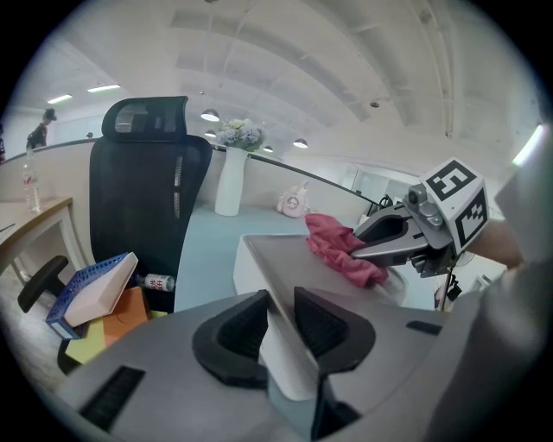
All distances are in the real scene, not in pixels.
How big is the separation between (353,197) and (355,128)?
12.138 feet

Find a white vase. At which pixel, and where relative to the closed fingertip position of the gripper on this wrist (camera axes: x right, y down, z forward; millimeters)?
(229,185), offset (-177, -182, 316)

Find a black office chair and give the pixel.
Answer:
(147, 190)

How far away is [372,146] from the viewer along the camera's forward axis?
2.852 metres

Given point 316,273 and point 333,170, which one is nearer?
point 316,273

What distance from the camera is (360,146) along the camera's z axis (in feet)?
10.232

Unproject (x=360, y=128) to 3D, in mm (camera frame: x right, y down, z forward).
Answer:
(2444, -2804, 2989)

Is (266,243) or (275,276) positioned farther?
(266,243)

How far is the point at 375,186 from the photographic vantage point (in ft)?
12.495

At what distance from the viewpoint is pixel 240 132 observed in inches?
13.33

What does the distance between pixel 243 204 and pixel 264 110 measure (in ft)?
15.281

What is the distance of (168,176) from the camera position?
1.096 feet

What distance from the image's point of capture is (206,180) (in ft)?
1.676

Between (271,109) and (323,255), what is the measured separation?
4.959 meters

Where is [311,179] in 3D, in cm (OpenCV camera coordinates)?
(21.0, -27.0, 79.3)

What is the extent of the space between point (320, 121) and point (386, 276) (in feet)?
16.291

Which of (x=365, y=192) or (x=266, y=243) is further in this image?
(x=365, y=192)

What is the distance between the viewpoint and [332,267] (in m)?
0.162

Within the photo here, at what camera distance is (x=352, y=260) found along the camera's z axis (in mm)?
150
